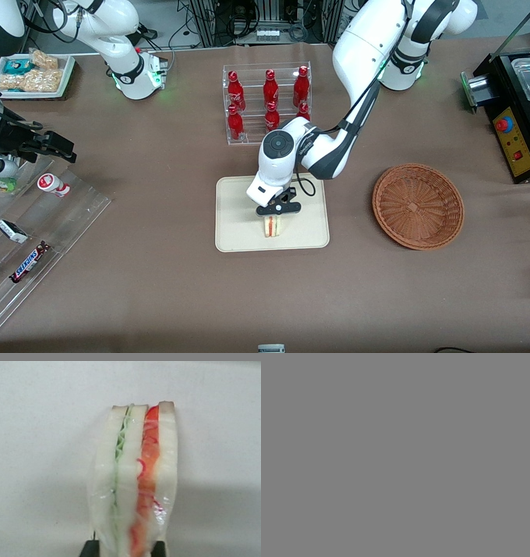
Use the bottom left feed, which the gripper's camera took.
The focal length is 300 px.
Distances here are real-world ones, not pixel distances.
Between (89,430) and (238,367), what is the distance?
0.121m

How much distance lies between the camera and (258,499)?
0.228m

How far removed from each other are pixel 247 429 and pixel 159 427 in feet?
0.303

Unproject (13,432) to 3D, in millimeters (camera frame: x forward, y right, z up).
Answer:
(223, -84, 19)

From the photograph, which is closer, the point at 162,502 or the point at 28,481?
the point at 162,502

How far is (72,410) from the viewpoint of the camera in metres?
0.223

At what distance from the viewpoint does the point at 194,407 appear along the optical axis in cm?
22.4

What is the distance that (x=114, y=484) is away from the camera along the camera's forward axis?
0.494 ft

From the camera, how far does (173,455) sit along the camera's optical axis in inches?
6.21

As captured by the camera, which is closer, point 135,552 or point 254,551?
point 135,552

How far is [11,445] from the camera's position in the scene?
0.224 m

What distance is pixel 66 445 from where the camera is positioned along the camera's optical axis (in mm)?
225

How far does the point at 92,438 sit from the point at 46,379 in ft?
0.175

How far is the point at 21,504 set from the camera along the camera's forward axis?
0.744 ft

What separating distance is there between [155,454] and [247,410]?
0.107 meters

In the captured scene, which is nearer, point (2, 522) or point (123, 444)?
point (123, 444)

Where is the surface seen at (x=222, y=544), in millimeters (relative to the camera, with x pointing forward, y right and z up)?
(230, 71, -66)

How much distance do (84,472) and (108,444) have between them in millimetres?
65

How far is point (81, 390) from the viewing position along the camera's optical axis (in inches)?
8.75

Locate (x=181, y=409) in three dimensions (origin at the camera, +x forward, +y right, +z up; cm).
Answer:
(22.4, 3.8, 3.7)

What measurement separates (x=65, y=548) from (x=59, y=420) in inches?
3.77
